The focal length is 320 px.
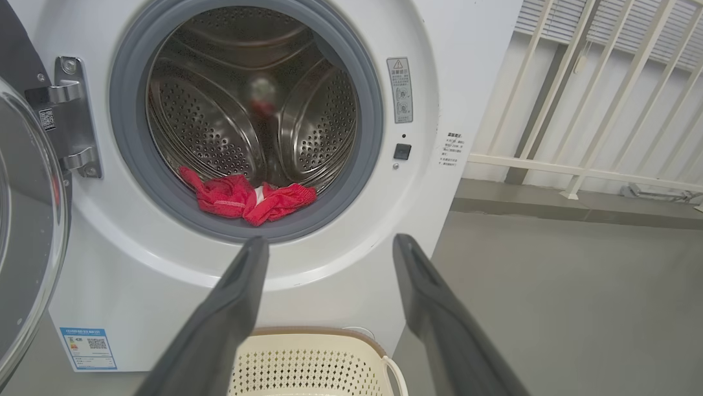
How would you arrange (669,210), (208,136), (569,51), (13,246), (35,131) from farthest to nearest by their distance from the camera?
(669,210) > (569,51) > (208,136) > (13,246) > (35,131)

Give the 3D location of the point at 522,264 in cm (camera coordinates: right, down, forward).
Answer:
(63.3, 25.1, 118.9)

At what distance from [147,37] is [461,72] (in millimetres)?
369

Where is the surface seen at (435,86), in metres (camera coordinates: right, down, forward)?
(0.107, -0.140, 0.415)

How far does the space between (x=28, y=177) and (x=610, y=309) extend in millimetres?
1415

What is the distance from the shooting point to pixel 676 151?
1772mm

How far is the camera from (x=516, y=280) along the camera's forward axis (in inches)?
42.77

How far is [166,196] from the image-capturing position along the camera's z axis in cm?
41.5

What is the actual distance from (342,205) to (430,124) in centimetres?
16.8

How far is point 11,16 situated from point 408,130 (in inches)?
16.83

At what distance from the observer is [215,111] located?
72.2cm

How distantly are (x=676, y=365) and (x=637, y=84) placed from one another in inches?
51.28

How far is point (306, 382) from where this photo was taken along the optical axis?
577mm

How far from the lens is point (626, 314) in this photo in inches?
40.16

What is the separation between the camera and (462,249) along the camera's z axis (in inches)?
47.62

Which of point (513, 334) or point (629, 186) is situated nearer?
point (513, 334)

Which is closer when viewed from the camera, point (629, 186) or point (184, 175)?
point (184, 175)

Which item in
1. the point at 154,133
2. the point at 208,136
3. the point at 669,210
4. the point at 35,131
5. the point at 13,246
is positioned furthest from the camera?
the point at 669,210

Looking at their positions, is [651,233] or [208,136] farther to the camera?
[651,233]

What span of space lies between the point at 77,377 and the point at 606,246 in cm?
192.2

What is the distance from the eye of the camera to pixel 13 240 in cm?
24.3

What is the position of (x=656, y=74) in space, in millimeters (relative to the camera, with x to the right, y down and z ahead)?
(1444, -588, 1544)

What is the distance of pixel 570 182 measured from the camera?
69.70 inches
